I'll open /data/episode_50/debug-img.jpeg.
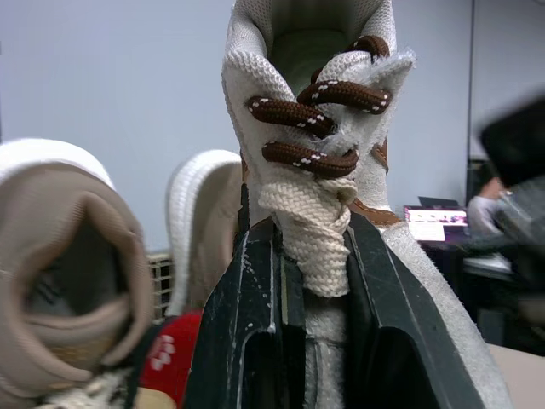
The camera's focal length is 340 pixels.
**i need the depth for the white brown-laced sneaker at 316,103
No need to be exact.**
70 mm

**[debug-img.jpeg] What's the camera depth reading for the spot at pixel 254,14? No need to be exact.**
98 mm

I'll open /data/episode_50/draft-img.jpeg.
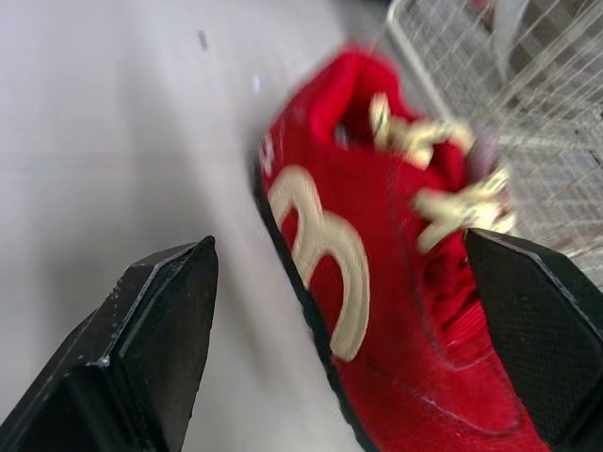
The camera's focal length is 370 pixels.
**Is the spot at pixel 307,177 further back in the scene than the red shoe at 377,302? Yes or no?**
yes

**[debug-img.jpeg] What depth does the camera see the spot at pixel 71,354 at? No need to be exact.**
157 mm

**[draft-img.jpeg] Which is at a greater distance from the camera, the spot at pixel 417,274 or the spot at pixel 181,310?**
the spot at pixel 417,274

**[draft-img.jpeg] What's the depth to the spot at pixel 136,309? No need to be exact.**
63 mm

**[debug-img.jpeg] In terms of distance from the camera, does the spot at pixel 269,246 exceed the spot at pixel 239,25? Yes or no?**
no

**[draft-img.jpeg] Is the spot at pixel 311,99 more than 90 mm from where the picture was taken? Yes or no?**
yes

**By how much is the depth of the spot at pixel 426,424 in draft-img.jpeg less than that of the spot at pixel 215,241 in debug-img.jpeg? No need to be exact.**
128 mm

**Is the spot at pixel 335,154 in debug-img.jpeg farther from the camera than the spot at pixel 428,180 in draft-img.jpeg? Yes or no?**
no

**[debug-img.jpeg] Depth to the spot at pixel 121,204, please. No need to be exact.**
179 mm

